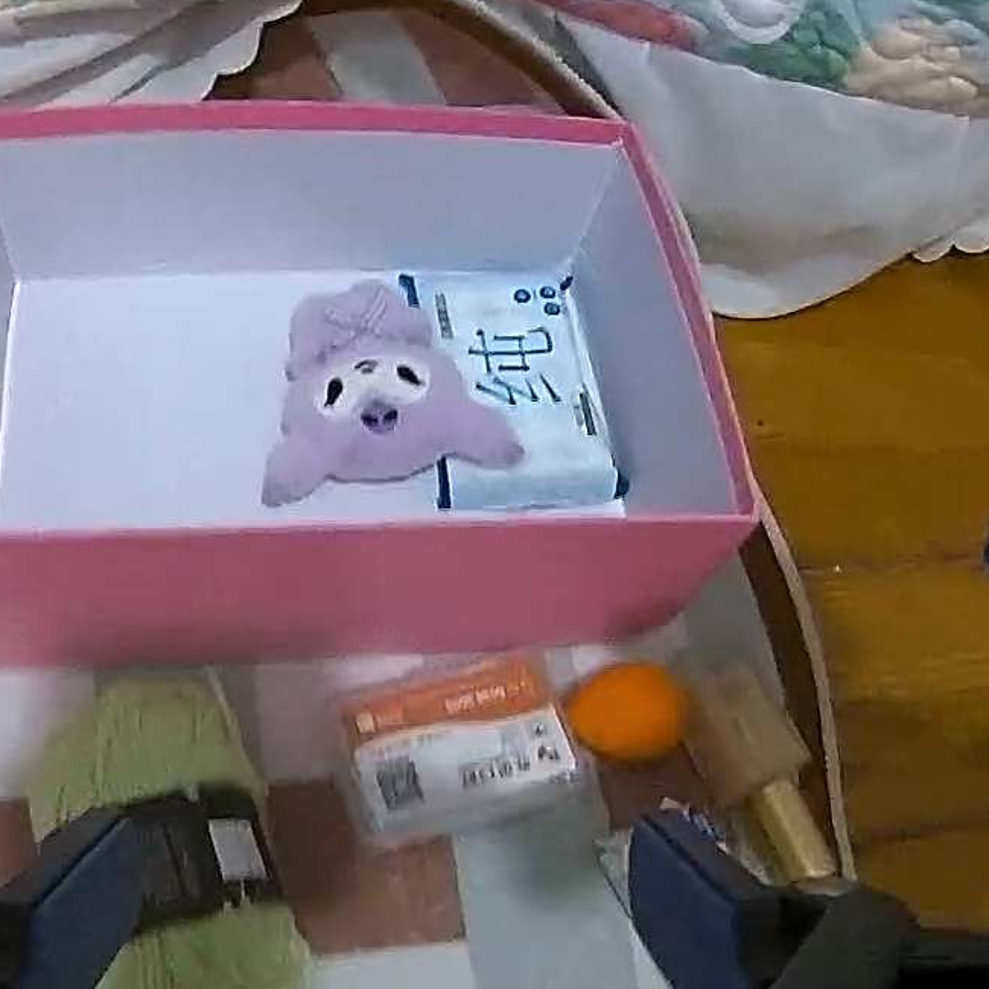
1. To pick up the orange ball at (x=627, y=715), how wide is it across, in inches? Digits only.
1.7
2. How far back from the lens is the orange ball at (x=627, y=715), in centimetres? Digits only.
42.2
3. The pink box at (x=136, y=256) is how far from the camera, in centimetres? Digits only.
51.0
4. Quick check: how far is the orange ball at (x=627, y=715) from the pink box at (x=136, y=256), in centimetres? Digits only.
30.2
